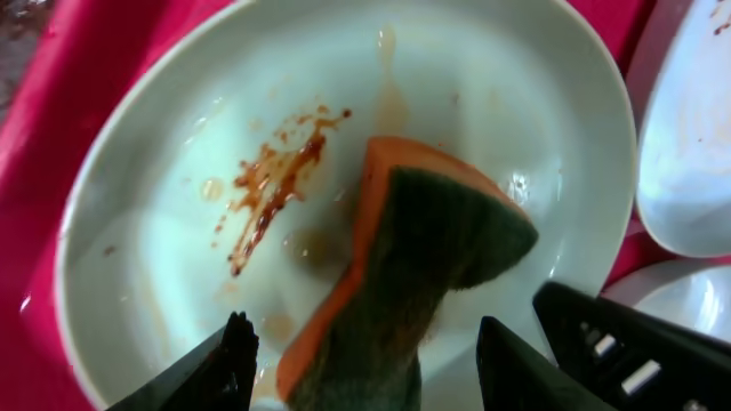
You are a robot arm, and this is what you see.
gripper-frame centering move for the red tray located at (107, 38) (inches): left by 2.2; up by 2.8
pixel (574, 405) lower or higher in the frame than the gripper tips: lower
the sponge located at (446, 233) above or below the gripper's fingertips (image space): above
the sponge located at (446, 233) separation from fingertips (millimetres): 35
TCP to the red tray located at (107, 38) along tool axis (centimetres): 2.0
